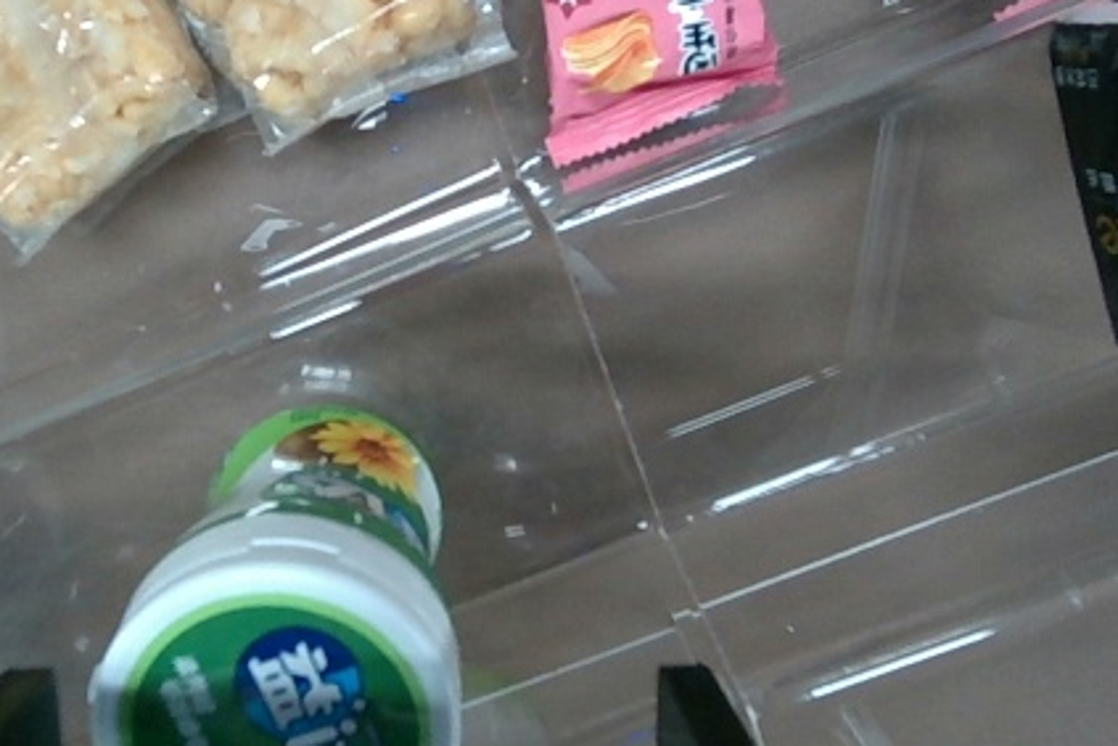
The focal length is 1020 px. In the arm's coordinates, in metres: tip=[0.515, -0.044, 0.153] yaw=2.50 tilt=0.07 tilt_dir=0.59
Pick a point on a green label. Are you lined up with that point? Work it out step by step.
Green label: pixel (276, 734)
Spot straight below the gripper: (368, 676)
Offset right in the image ≈ -0.014 m
Offset up in the image ≈ -0.005 m
Image right, in the arm's axes = (cos(yaw), sin(yaw)) = (cos(2.50), sin(2.50)) = (-0.801, 0.598)
Image up, in the arm's axes = (-sin(yaw), cos(yaw)) = (-0.598, -0.801)
Move = offset right · image right + offset up · image up = -0.014 · (-0.801, 0.598) + (-0.005) · (-0.598, -0.801) = (0.014, -0.004) m
New position = tip + move = (0.515, -0.044) + (0.014, -0.004) = (0.529, -0.048) m
Distance to move = √(0.014² + (-0.004)²) = 0.015 m
Lined up (within 0.02 m)? 0.015 < 0.02, so yes
